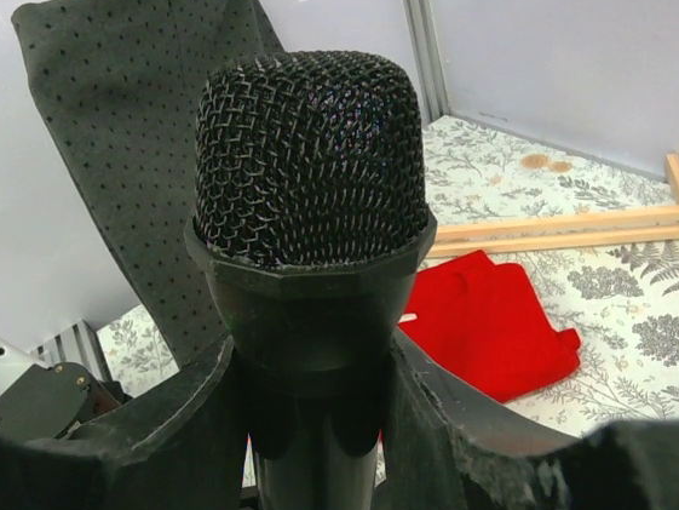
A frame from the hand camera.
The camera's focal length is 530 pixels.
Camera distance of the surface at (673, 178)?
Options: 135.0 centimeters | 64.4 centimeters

64.4 centimeters

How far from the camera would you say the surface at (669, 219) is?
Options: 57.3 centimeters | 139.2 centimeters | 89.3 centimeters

57.3 centimeters

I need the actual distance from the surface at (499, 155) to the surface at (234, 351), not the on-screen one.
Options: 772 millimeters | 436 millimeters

772 millimeters

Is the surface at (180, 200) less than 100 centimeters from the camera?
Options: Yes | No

Yes

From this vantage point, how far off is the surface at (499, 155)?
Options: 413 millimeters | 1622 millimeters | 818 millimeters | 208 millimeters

818 millimeters

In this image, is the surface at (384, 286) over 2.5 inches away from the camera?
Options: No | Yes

Yes

